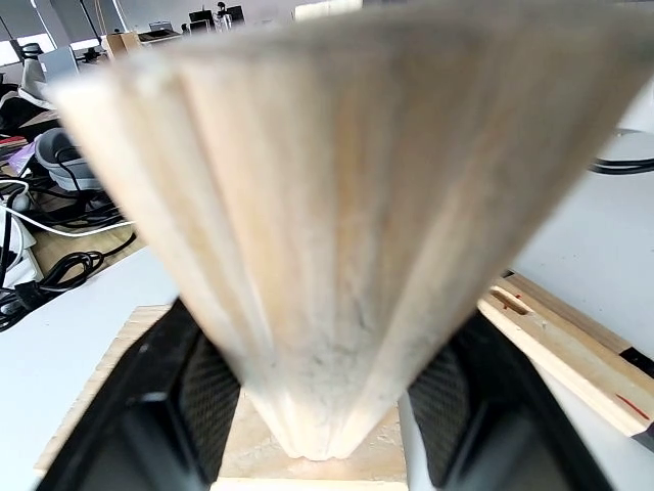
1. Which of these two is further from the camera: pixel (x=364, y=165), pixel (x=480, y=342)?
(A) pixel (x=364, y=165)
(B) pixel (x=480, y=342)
B
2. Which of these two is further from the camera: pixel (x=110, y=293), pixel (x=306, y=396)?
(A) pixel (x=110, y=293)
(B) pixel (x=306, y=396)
A
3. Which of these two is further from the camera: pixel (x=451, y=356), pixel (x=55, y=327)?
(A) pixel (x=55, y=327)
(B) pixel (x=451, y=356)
A
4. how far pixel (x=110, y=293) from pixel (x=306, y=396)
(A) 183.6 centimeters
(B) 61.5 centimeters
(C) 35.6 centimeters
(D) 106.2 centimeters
C
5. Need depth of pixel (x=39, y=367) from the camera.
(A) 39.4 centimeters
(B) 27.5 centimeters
B
